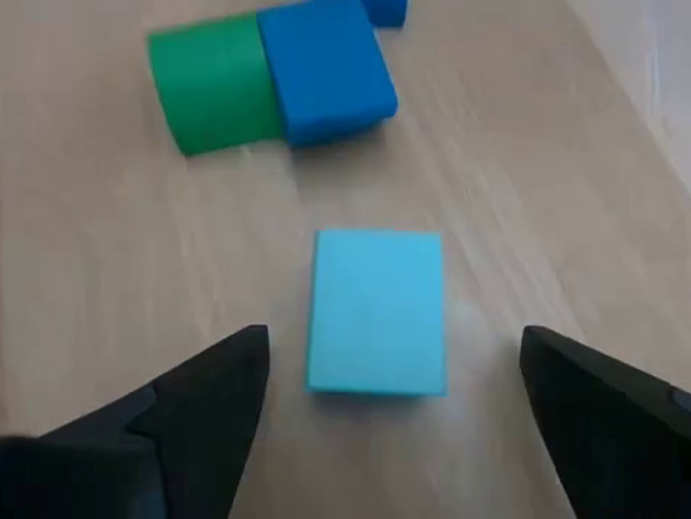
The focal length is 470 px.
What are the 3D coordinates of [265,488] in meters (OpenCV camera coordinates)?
(-0.018, 0.051, 0.105)

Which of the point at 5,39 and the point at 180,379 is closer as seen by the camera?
the point at 180,379

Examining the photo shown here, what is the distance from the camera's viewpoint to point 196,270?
124 mm

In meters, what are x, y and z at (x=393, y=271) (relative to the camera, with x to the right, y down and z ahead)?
(0.011, 0.003, 0.104)

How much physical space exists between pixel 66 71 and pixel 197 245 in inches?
3.07

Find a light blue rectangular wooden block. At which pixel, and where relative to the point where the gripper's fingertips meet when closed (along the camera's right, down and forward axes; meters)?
(377, 312), offset (-0.005, -0.008, -0.008)

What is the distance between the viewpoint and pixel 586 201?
13.0 centimetres

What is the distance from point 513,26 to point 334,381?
0.432 ft

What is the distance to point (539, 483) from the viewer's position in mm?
104

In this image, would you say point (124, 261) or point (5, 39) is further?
point (5, 39)

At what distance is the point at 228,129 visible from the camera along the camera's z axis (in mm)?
130

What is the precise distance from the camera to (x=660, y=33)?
0.502 ft

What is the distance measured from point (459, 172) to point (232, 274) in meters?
0.070

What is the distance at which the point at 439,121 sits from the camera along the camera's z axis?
141 mm

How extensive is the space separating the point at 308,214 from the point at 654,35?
13.1 cm

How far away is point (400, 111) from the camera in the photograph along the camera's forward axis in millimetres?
142

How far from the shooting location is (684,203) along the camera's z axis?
13.0cm

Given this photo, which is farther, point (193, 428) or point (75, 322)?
point (75, 322)
